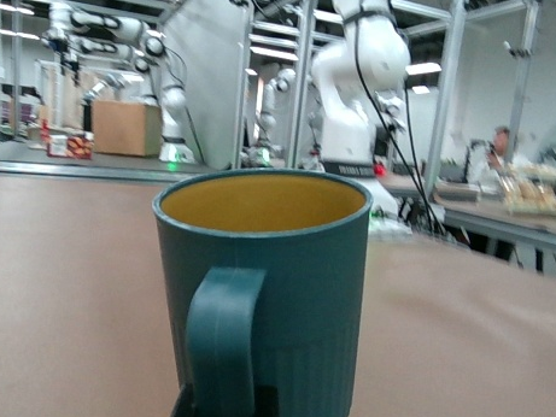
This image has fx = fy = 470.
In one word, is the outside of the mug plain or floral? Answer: Plain
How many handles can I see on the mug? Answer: Just one
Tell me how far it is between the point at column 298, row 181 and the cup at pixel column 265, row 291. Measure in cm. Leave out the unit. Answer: 7
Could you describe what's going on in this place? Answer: A dark teal mug with a yellow inside stands in the foreground in front of a broad brown surface. Behind it is a workshop or lab with several white robot arms, metal framing and a cardboard box. A person can be seen in the blurry background on the right.
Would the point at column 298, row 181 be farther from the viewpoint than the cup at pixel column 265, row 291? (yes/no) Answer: yes
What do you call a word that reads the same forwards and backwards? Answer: It's called a palindrome.
